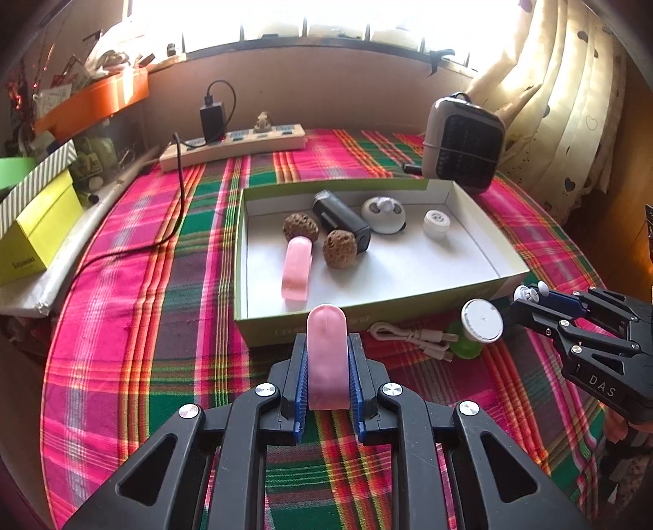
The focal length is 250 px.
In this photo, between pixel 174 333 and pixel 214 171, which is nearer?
pixel 174 333

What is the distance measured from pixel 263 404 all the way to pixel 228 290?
0.439 feet

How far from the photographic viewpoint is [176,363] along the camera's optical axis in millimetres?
144

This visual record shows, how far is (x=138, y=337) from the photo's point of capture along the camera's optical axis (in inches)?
5.95

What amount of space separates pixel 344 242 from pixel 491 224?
0.16m

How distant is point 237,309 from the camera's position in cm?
13.6

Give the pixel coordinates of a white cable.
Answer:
(412, 336)

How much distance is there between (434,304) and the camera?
16.1 centimetres

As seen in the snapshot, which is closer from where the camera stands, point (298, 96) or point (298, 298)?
point (298, 298)

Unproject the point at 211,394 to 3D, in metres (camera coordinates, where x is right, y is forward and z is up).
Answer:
(-0.072, 0.134, -0.074)

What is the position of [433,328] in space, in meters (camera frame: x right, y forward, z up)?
(0.080, 0.172, -0.038)

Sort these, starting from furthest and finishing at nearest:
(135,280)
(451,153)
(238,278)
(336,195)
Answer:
(451,153) > (336,195) > (135,280) > (238,278)

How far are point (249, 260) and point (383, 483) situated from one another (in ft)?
0.63

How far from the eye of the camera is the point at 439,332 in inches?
5.93

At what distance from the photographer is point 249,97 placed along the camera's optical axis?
433 millimetres

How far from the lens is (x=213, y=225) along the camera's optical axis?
238mm

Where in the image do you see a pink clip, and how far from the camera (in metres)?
(327, 359), 0.102 metres

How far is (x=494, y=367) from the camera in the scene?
0.15 m

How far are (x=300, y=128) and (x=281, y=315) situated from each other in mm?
381

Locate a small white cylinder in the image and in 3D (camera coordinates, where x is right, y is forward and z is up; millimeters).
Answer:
[436,224], at (107, 225, 52)

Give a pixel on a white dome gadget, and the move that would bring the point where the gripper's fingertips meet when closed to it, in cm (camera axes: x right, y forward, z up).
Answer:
[384,214], offset (5.5, 9.8, 9.4)
